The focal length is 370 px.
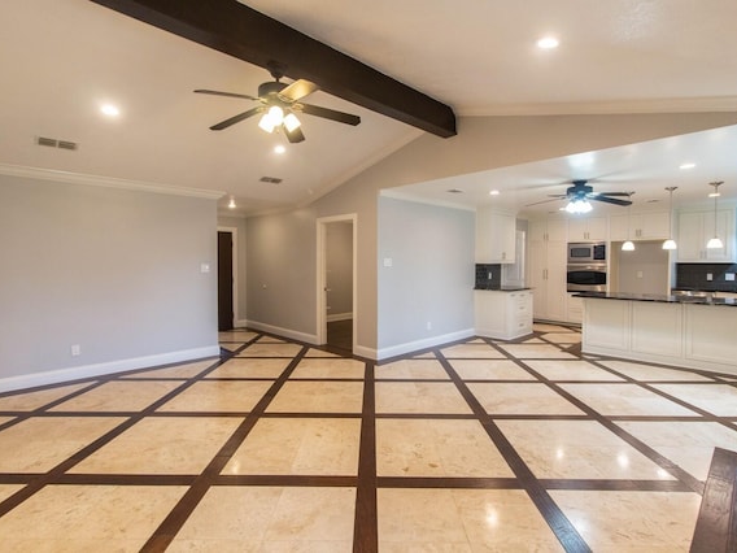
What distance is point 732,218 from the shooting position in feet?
21.0

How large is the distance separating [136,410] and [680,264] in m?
8.92

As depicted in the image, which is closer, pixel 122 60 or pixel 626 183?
pixel 122 60

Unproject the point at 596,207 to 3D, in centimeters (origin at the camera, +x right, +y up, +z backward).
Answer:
(411, 125, -681)

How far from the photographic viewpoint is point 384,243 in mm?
5318

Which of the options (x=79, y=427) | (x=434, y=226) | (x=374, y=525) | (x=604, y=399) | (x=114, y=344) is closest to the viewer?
(x=374, y=525)

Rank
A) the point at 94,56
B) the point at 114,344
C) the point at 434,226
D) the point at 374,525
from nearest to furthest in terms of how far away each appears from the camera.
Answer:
1. the point at 374,525
2. the point at 94,56
3. the point at 114,344
4. the point at 434,226

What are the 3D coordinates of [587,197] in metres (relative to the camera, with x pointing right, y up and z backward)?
(2.77, 0.99, -4.77)

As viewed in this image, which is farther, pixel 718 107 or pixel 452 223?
pixel 452 223

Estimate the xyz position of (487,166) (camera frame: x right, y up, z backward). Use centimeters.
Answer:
(126, 117, -400)

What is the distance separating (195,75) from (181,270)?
2.98 m

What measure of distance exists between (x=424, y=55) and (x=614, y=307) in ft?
15.3

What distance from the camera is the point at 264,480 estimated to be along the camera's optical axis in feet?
7.94

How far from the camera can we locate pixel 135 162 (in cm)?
428

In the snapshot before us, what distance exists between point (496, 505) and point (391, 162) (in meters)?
4.03

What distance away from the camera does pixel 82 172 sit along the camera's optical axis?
4.32 meters

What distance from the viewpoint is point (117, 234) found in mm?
4701

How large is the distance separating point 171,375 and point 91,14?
12.4 ft

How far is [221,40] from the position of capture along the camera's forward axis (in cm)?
224

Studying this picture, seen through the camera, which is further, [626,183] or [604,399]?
[626,183]

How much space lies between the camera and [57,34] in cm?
242

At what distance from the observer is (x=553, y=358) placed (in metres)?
5.39

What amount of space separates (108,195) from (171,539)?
426cm
